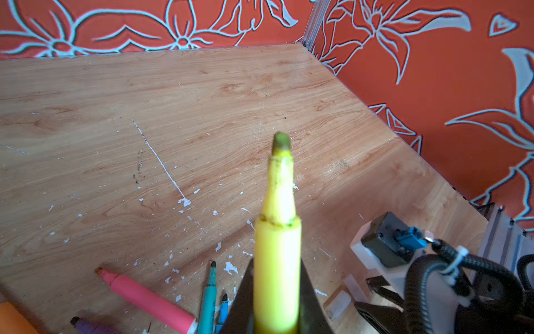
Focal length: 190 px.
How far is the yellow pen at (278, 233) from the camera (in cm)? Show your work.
Physical size ≈ 1.4 cm
Endpoints: (255, 232), (301, 234)
Size in the image = √((301 - 255)² + (234 - 232)²) = 46 px
Depth = focal length · physical size / size in the image = 190 · 1.4 / 46 = 5.8 cm
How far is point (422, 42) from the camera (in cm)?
48.2
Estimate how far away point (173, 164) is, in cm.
30.1
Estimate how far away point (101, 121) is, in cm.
30.7
